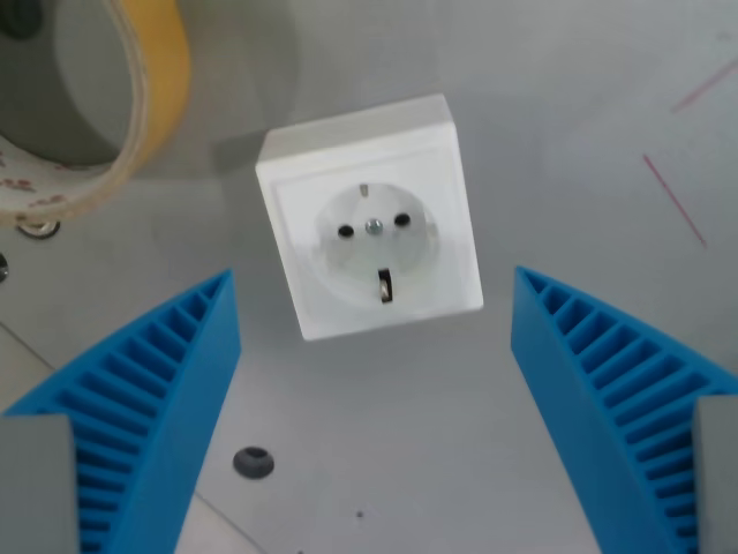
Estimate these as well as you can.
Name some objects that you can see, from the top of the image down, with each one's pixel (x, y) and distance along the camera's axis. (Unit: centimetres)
1. yellow tape roll: [32, 188]; 22.6 cm
2. white power socket: [368, 210]; 22.8 cm

